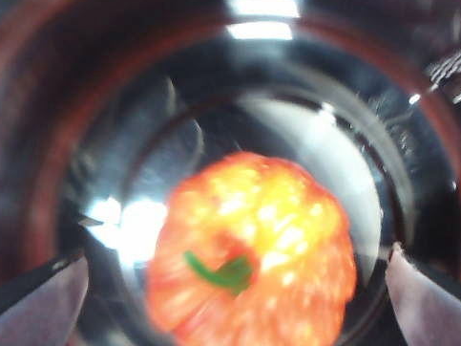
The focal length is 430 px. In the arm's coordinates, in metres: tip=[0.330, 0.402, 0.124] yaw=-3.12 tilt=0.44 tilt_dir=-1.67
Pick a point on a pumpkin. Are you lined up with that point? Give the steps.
Pumpkin: pixel (255, 265)
Spot straight below the gripper: (237, 257)
Error right in the picture: about 0.006 m
Error up in the picture: about -0.002 m
Picture right, in the arm's axes = (cos(yaw), sin(yaw)) = (cos(-3.12), sin(-3.12)) = (-1.000, -0.022)
Picture up, in the arm's axes = (-sin(yaw), cos(yaw)) = (0.022, -1.000)
Move = error right * picture right + error up * picture up = 0.006 * (-1.000, -0.022) + (-0.002) * (0.022, -1.000) = (-0.006, 0.002) m
Goal = tip + move = (0.330, 0.402) + (-0.006, 0.002) = (0.324, 0.404) m
Length of the move = sqrt((-0.006)^2 + 0.002^2) = 0.006 m
Lined up (within 0.02 m)? 0.006 < 0.02, so yes
